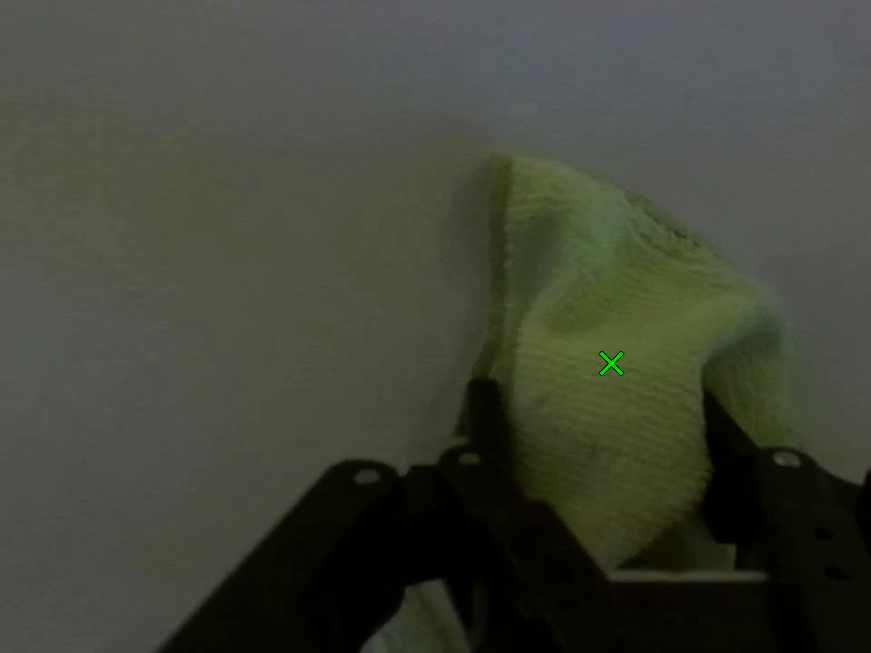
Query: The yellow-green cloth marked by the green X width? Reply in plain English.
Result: Around 0.085 metres across.
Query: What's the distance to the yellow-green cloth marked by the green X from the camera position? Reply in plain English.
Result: Close to 0.144 metres.
